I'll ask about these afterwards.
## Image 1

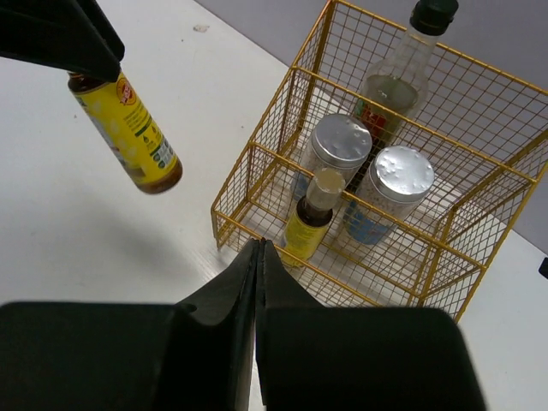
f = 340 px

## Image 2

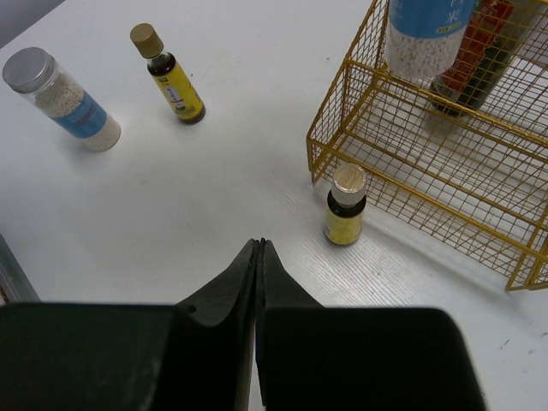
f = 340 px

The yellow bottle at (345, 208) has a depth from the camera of 306 mm.
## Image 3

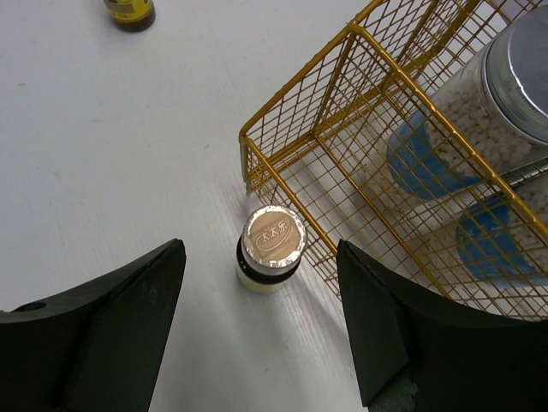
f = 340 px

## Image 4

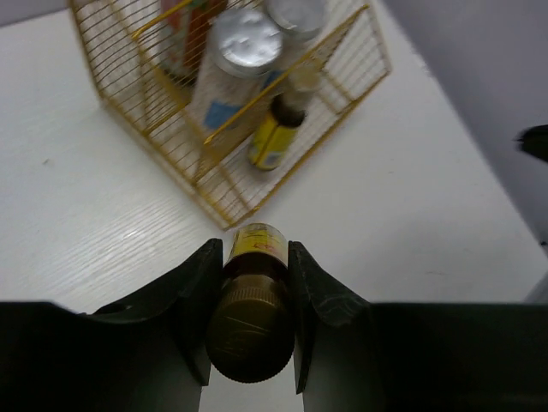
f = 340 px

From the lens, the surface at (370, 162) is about 508 mm away.
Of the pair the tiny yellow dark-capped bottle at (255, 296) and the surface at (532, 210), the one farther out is the surface at (532, 210).
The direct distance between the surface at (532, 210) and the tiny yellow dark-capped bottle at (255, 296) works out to 708 mm.
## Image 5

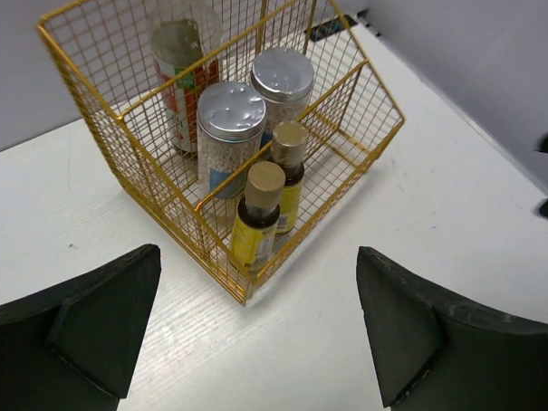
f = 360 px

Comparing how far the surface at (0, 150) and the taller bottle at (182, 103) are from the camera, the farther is the surface at (0, 150).
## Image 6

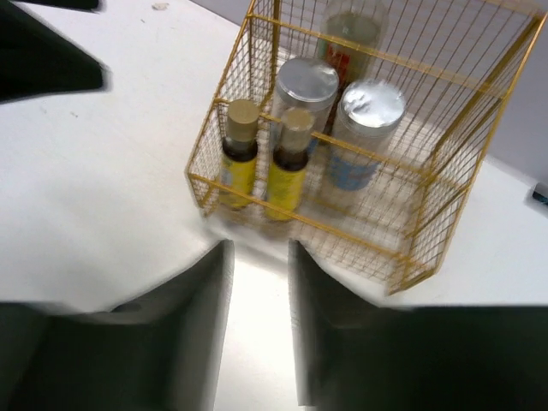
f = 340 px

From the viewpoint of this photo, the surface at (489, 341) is 32 mm away.
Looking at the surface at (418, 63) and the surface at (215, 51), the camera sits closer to the surface at (418, 63).
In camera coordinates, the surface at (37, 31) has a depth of 149 mm.
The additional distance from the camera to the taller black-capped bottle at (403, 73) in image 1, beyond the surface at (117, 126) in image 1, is 76 mm.
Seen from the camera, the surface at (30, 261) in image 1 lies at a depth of 416 mm.
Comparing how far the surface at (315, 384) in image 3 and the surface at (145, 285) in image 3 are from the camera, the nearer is the surface at (145, 285) in image 3.
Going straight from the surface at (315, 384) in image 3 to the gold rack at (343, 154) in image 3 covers 188 mm.
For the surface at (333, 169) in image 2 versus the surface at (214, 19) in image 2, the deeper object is the surface at (214, 19) in image 2.
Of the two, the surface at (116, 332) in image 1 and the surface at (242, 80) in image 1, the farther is the surface at (242, 80) in image 1.
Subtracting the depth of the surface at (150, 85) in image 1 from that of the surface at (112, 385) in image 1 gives -545 mm.
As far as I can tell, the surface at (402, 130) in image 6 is 521 mm from the camera.
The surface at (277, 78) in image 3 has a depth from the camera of 332 mm.
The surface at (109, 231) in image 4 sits 377 mm from the camera.
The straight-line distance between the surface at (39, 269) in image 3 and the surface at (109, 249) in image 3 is 58 mm.
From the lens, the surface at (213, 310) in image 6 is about 102 mm away.
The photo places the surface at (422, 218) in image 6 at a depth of 421 mm.
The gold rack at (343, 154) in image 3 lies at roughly 286 mm from the camera.
